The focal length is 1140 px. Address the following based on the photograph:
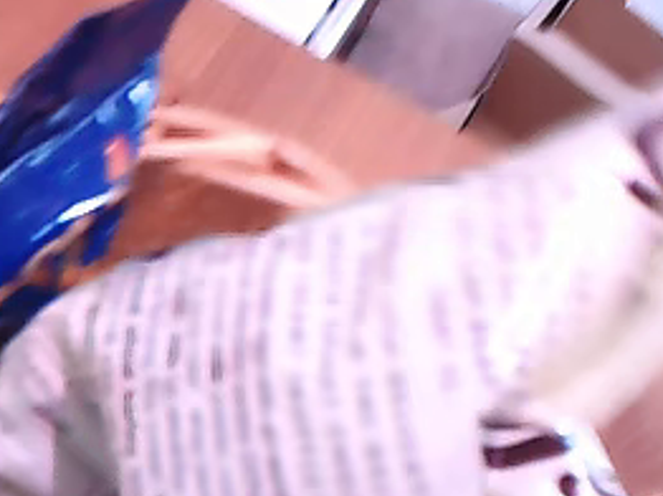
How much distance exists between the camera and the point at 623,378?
4.69 inches

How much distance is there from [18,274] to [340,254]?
3.84 inches

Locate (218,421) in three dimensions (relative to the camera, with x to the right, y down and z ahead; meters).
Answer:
(-0.011, 0.016, 0.106)

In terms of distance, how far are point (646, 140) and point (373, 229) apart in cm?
3.0

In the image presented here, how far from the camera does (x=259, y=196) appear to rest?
248 millimetres

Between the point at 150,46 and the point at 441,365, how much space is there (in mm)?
111

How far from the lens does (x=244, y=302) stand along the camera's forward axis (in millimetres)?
112

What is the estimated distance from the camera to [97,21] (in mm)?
197

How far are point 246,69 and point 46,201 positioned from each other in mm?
259

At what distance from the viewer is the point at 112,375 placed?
109 mm

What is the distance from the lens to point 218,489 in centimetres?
10.5

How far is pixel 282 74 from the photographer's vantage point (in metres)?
0.450

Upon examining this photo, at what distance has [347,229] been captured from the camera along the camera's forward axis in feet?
0.385

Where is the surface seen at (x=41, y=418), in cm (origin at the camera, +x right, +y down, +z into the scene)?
(-3.0, 1.8, 11.7)

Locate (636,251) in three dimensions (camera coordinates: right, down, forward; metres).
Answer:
(0.031, 0.000, 0.120)

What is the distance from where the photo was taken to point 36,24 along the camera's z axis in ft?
1.392
